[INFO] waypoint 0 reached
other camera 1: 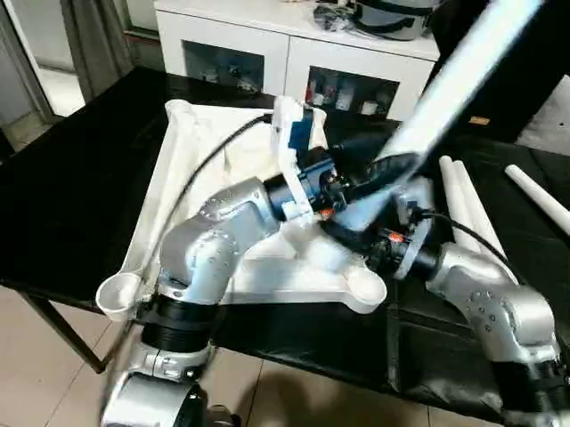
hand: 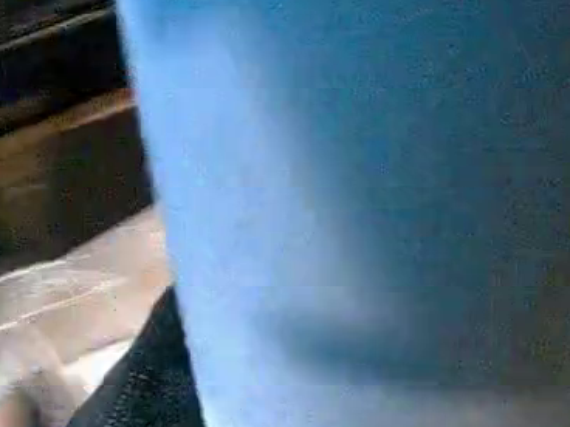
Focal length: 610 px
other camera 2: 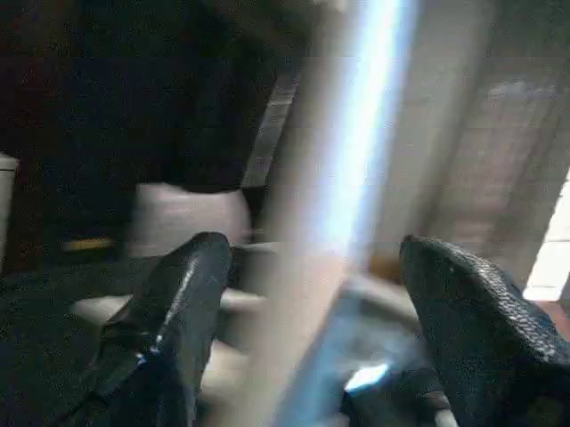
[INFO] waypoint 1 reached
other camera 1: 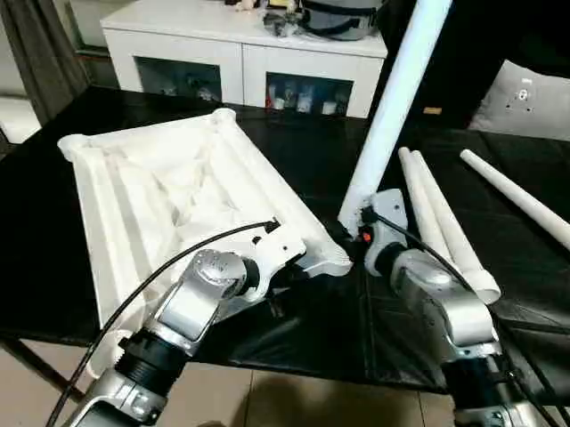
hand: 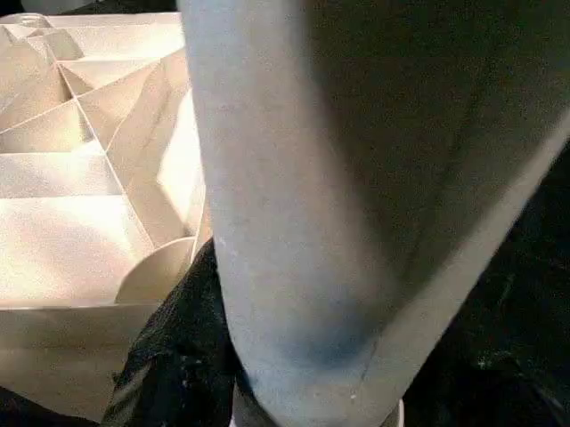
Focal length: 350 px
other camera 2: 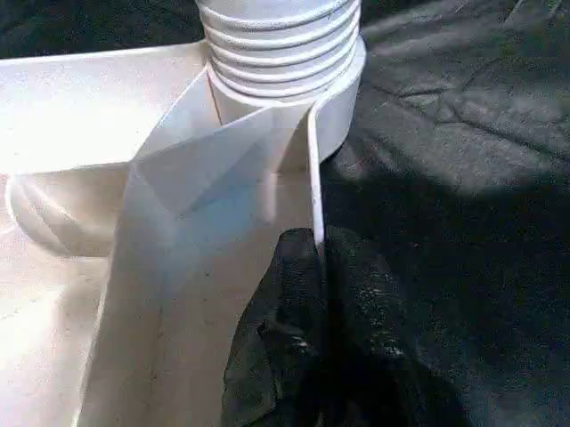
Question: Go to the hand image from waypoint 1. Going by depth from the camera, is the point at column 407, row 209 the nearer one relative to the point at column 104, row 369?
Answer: Yes.

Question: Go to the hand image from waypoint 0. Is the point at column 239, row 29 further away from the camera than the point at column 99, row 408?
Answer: No.

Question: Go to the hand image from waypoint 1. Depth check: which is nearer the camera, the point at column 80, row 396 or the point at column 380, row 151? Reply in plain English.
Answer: The point at column 380, row 151 is nearer.

